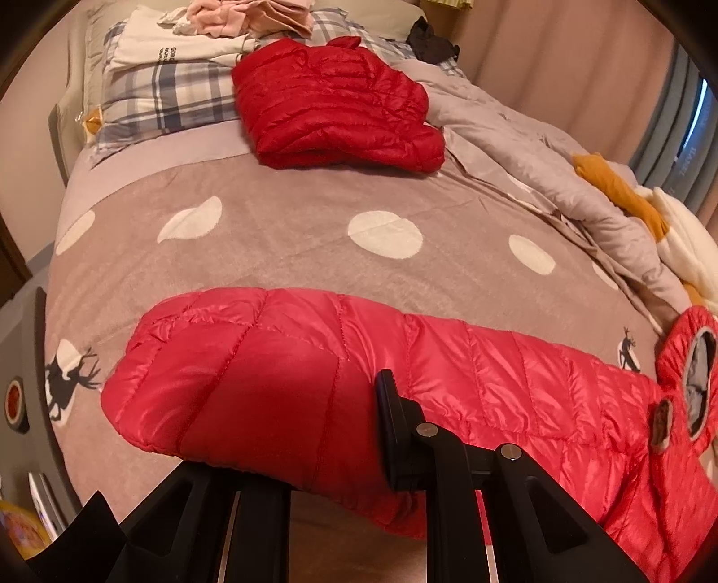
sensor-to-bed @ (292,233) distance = 22.3 centimetres
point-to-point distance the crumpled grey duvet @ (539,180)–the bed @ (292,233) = 47.8 centimetres
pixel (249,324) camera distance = 11.4 centimetres
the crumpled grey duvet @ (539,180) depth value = 40.7 centimetres
